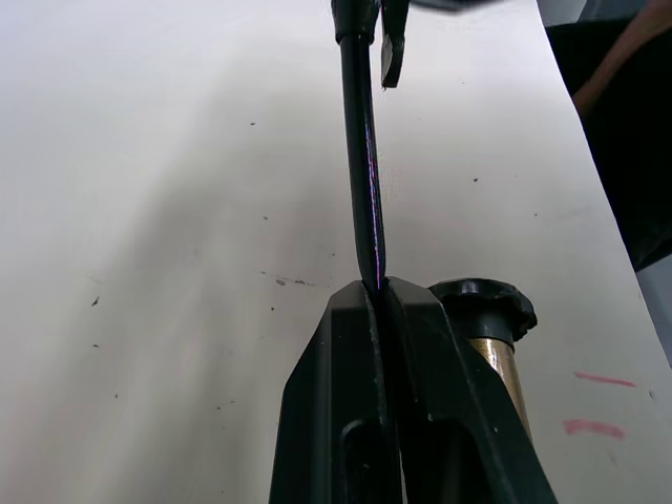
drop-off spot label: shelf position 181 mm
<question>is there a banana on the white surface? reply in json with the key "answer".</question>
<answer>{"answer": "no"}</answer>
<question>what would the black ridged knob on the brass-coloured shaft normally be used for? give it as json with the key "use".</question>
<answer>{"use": "gripping and turning by hand"}</answer>
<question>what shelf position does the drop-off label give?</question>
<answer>the label gives a shelf position of 181 mm.</answer>
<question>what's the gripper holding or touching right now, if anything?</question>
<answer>it's pinching the end of a thin, dark, rod-like object.</answer>
<question>Would you say the spot at column 363, row 179 is behind the spot at pixel column 563, row 362, depth-wise, from the camera's view? True or false?</question>
<answer>false</answer>
